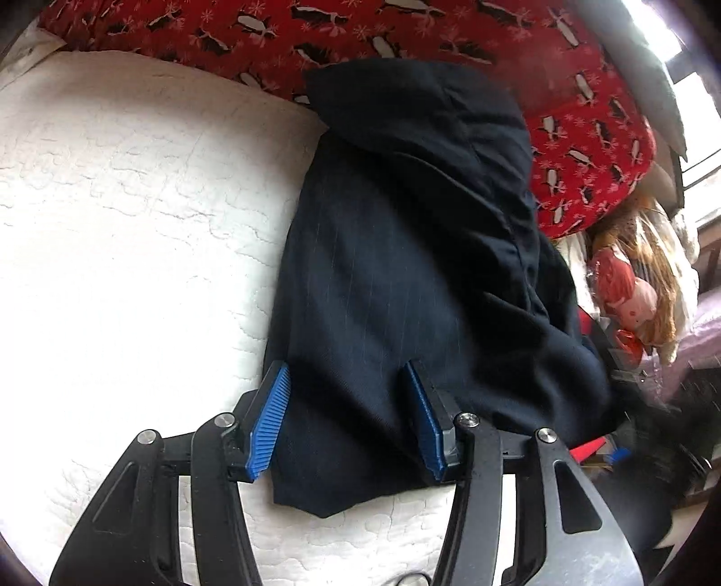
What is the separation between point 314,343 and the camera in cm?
11.8

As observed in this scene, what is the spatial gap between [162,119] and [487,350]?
288 mm

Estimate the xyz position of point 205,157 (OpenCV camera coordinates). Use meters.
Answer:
(-0.106, -0.103, 0.167)

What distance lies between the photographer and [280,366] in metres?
0.112

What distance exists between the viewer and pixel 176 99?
0.163 metres

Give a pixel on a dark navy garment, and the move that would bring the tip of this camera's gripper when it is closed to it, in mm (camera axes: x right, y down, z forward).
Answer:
(405, 270), offset (28, -48, 5)

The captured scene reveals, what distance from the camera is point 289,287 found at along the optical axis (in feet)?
0.454

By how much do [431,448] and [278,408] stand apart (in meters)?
0.059

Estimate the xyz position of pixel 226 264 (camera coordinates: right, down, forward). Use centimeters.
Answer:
(-7.6, -2.0, 16.0)

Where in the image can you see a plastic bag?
(631, 293)

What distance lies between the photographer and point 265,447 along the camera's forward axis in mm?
77

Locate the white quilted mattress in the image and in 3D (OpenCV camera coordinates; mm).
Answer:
[134, 225], at (-138, -46, 135)

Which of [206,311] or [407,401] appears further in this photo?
[206,311]

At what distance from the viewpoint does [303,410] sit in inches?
4.86

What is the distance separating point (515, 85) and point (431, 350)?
0.300m

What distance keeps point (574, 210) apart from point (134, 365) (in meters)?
0.553

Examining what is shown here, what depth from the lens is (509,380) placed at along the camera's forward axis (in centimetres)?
12.4

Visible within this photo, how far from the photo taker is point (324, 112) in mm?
152
